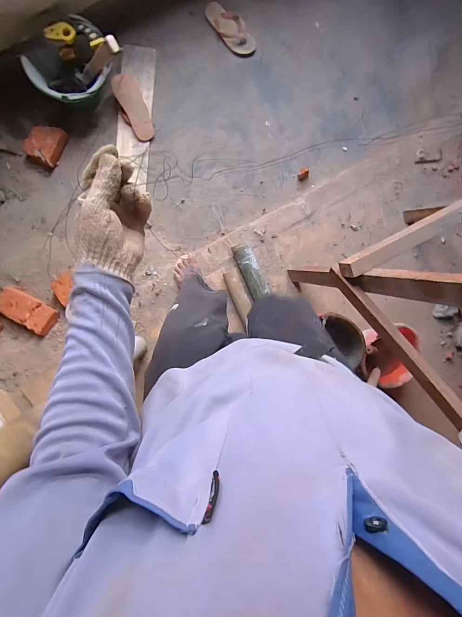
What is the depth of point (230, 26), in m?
1.17
